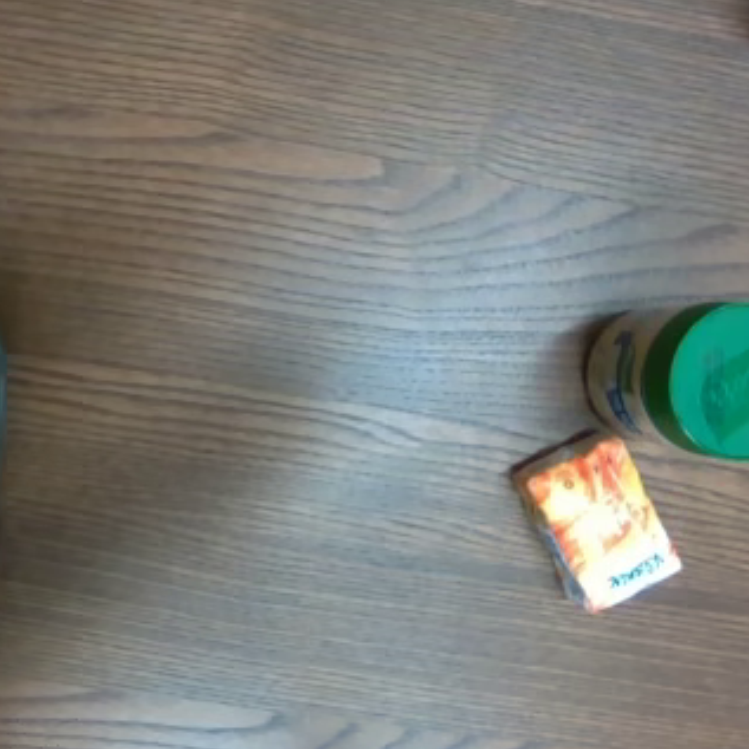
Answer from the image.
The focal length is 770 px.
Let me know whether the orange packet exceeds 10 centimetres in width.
No.
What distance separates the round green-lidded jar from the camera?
Around 30.9 centimetres.
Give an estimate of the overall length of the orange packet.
It's 7.9 centimetres long.
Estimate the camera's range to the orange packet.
Roughly 36.4 centimetres.
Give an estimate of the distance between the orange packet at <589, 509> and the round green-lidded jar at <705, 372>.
approx 8.9 centimetres
